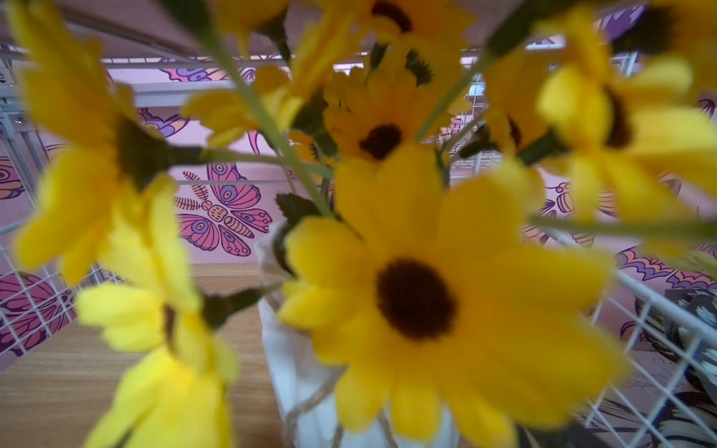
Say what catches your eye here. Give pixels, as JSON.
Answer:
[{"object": "sunflower pot", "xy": [309, 373]}]

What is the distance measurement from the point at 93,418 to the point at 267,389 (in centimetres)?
7.9

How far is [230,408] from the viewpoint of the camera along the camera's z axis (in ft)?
0.389

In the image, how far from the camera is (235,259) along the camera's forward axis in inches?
19.87

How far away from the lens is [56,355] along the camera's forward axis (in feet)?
0.487

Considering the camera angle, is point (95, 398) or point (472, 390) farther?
point (95, 398)

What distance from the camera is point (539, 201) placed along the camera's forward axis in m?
0.061

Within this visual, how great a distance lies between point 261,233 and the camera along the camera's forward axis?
48.6cm

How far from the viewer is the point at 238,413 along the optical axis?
0.116 metres

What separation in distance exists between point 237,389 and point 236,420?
0.047 ft

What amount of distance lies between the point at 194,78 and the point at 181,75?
2.3cm

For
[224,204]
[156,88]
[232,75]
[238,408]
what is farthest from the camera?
[224,204]

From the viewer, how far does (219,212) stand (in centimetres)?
47.9

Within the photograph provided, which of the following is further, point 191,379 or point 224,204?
point 224,204

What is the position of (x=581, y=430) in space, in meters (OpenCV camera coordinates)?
(0.055, 0.047, 0.060)

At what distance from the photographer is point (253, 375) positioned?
0.437 feet

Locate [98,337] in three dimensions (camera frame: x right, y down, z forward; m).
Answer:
(-0.163, 0.071, 0.161)
